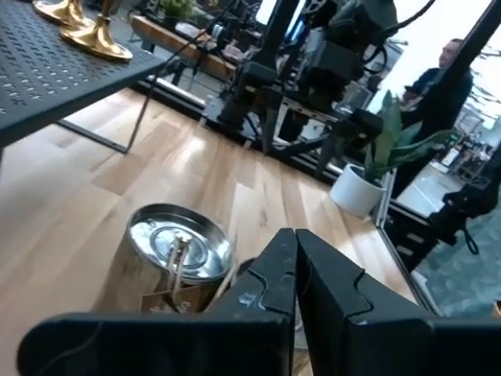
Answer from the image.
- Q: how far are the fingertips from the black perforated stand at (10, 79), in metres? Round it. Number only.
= 0.20
